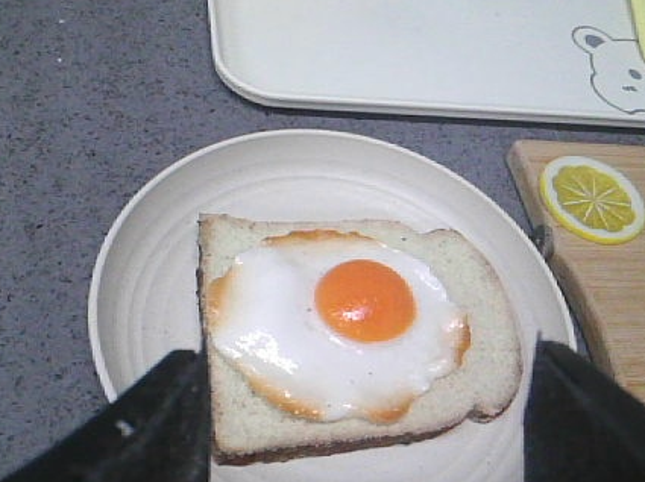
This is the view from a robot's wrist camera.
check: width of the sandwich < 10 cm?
No.
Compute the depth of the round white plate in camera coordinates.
It's about 36.9 cm away.
